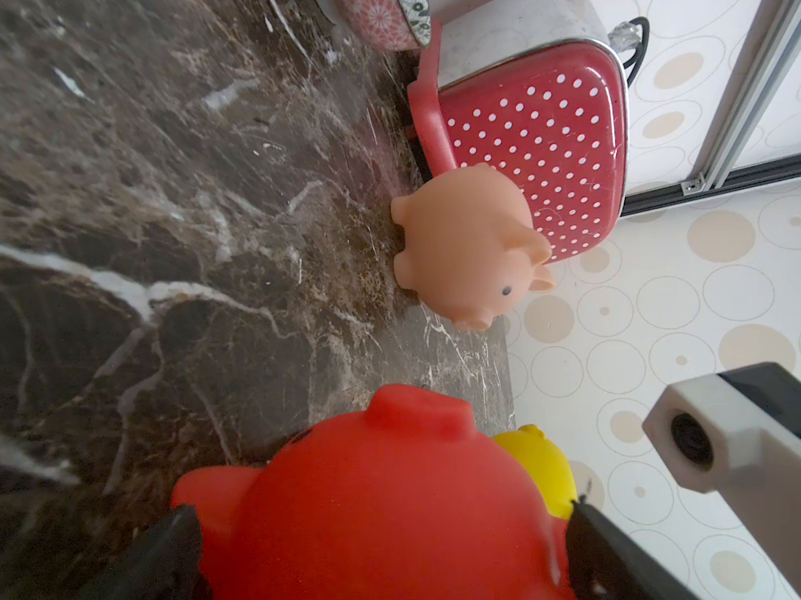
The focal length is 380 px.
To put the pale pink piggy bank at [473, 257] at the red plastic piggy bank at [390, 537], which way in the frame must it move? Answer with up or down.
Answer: down
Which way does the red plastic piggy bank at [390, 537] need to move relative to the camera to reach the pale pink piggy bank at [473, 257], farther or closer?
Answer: farther
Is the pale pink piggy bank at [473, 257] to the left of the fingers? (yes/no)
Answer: no
